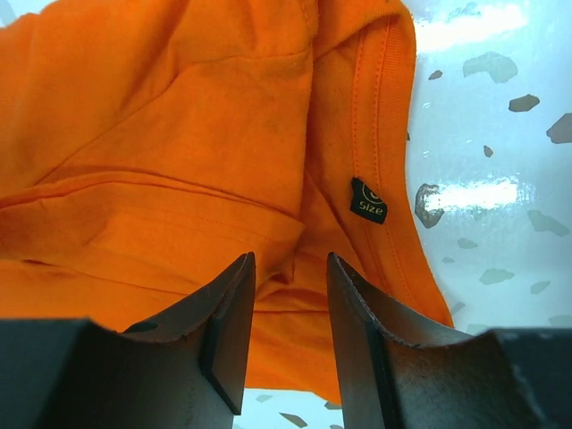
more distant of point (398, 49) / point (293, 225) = Point (293, 225)
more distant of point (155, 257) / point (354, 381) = Point (155, 257)
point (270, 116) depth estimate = 140 millimeters
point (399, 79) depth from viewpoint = 139 millimeters
